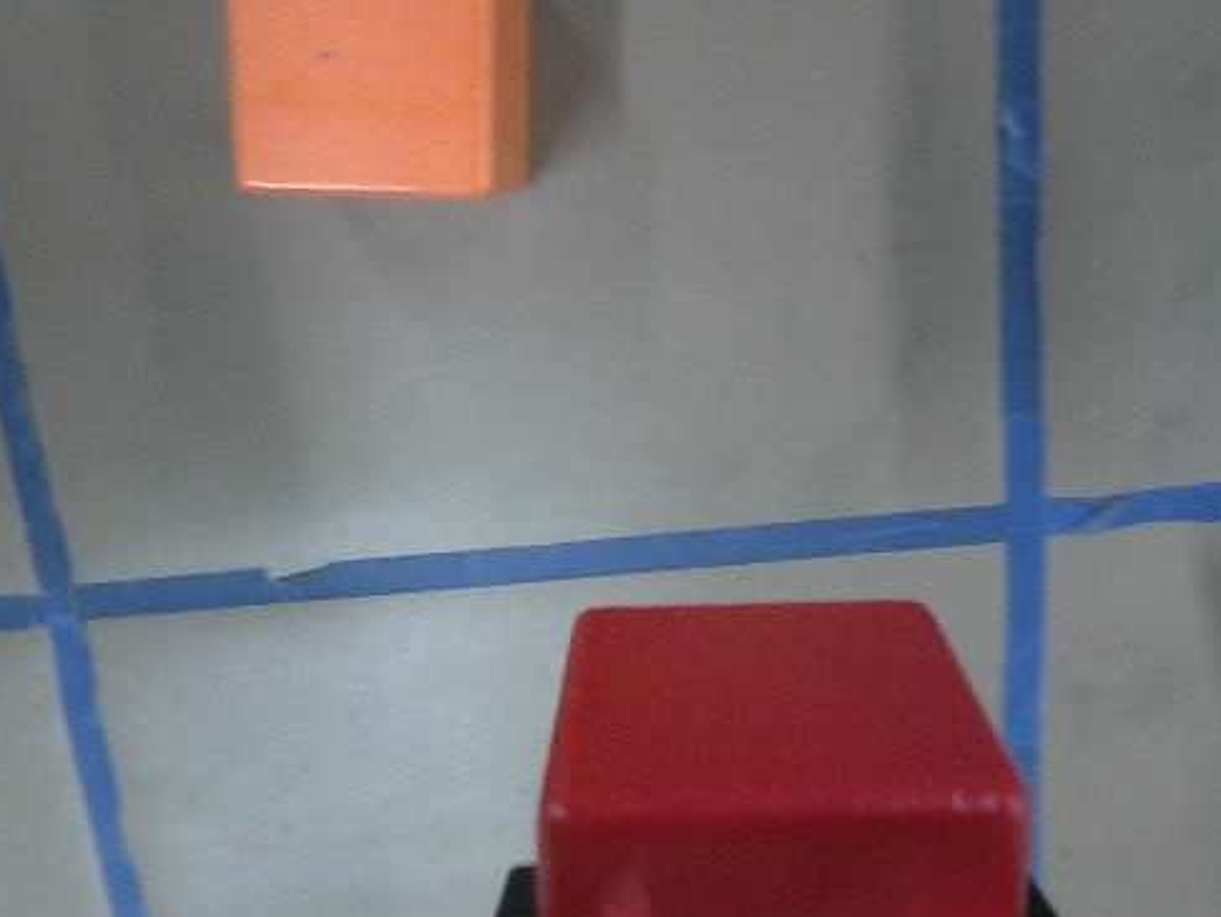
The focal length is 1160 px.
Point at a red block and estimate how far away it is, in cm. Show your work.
Location: (785, 860)
Endpoints: (541, 854), (1026, 854)
Span in pixels = 1026 − 541 = 485 px
Real span ≈ 5.0 cm
Depth = focal length × real span / span in pixels = 1160 × 5.0 / 485 = 12.0 cm
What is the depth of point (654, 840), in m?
0.118
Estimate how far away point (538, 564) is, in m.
0.294
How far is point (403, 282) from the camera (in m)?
0.275
